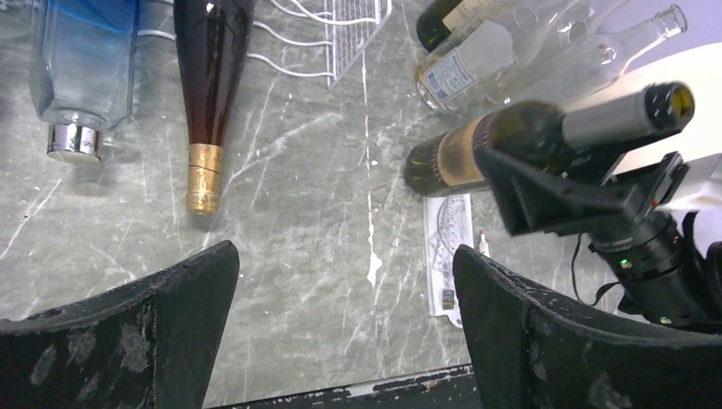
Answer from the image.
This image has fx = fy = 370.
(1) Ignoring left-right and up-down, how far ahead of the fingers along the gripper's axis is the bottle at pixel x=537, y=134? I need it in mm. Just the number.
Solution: 143
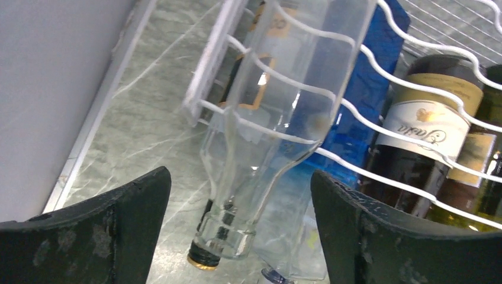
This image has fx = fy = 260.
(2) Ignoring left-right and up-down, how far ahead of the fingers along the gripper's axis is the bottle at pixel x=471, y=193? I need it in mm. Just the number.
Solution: 47
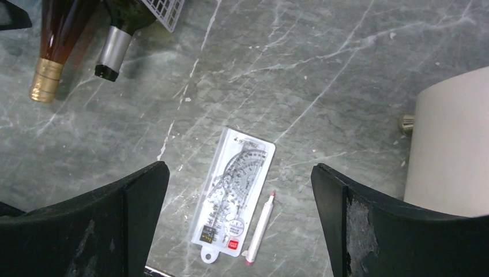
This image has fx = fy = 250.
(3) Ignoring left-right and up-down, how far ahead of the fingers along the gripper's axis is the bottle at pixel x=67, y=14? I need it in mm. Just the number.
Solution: 267
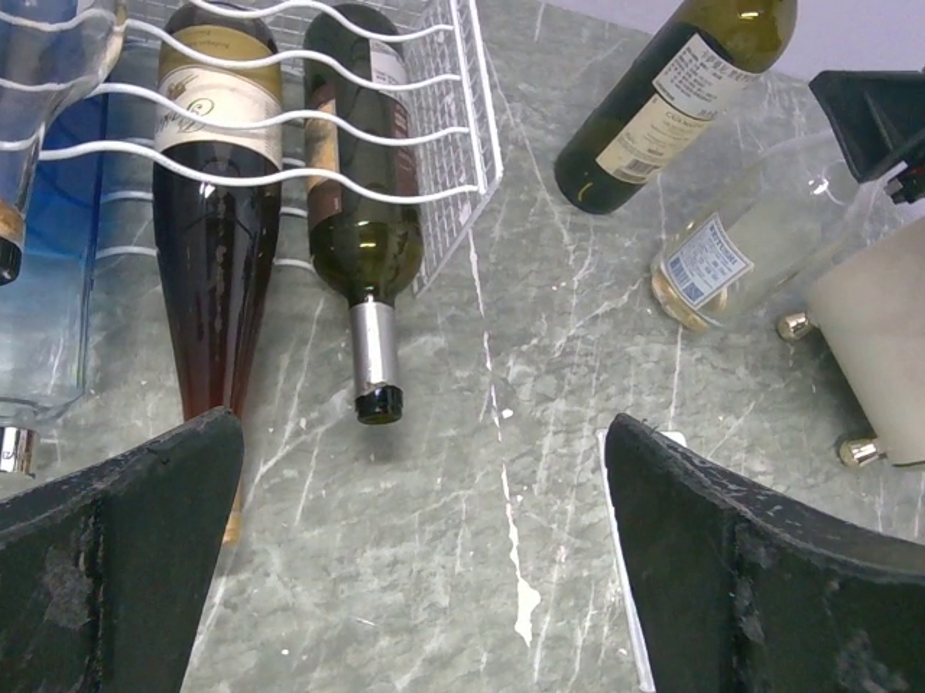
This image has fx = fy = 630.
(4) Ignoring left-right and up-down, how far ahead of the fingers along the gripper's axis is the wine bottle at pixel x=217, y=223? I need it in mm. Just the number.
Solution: 193
